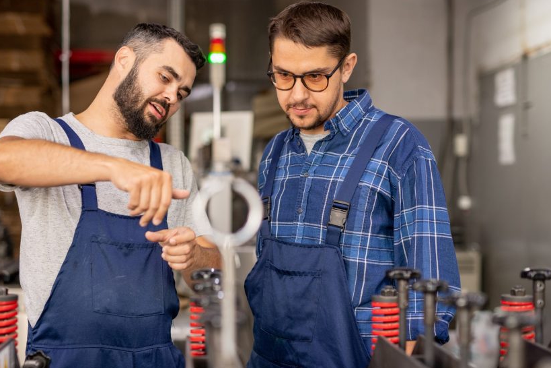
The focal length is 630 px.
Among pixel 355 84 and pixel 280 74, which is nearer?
pixel 280 74

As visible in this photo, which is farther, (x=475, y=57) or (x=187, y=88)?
(x=475, y=57)

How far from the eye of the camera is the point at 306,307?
1399mm

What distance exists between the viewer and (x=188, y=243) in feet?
4.53

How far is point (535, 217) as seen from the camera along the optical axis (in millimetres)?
3429

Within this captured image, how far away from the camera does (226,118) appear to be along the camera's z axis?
12.2ft

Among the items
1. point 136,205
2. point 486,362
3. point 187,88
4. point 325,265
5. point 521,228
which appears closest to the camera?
point 136,205

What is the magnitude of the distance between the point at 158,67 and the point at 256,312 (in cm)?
66

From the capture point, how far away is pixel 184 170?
176cm

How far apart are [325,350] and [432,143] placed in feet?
10.3

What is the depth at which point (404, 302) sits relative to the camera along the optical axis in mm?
1090

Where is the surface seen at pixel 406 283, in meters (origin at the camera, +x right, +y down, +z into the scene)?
(0.23, 0.17, 1.09)

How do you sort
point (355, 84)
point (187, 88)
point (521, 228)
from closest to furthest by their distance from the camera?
1. point (187, 88)
2. point (521, 228)
3. point (355, 84)

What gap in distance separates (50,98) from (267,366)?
3391 millimetres

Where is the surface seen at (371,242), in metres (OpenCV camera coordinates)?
(0.22, 0.13, 1.42)

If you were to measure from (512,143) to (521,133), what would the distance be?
0.13 m

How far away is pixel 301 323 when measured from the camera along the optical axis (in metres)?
1.40

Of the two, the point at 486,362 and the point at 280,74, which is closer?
the point at 280,74

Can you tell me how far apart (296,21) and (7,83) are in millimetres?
3191

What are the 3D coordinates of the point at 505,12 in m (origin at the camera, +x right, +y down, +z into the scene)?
(1.34, -1.00, 3.76)

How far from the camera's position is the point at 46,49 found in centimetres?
434

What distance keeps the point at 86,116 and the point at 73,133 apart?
0.47 feet

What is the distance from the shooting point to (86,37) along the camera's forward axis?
5319 millimetres
